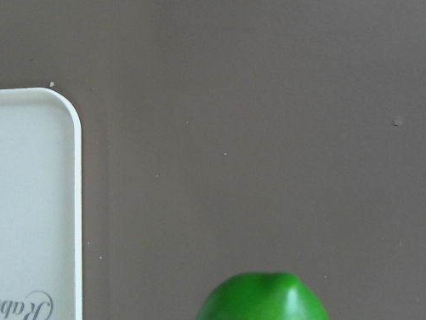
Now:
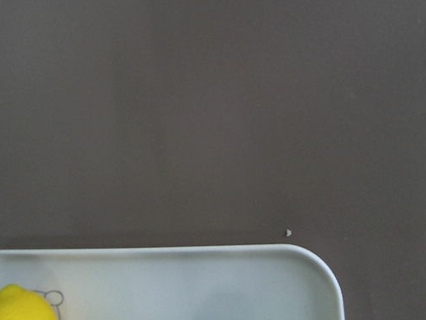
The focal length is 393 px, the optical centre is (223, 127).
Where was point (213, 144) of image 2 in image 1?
[1, 10]
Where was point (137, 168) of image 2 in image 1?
out of view
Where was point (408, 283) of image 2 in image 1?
[134, 123]
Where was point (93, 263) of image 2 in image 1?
out of view
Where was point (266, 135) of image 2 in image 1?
[43, 3]
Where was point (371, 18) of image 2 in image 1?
out of view
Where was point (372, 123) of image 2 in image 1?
out of view
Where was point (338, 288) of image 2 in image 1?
[77, 124]
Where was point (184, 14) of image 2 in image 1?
out of view
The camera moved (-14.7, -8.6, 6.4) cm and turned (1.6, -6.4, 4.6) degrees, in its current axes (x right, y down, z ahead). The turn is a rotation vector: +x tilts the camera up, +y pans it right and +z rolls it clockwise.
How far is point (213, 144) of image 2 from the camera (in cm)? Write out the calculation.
In image 1: (1, 10)
Lens distortion: small
With the camera's turn undone = (1, 10) rotated by (-1.6, 6.4, -4.6) degrees = (49, 43)
Disparity in x = 49 - 213 = -164 px
Pixels from centre = 49 - 223 = -174 px
Depth = (focal length · move right - pixels from centre · move ahead) / disparity = (393 · (-14.7) - (-174) · 6.4) / (-164) = (-5777.1 - (-1113.6)) / (-164) = -4663.5 / (-164) = 28.4 cm
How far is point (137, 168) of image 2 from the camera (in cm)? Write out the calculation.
In image 1: out of view, so can't triangulate
Estimated depth ≈ 30.2 cm
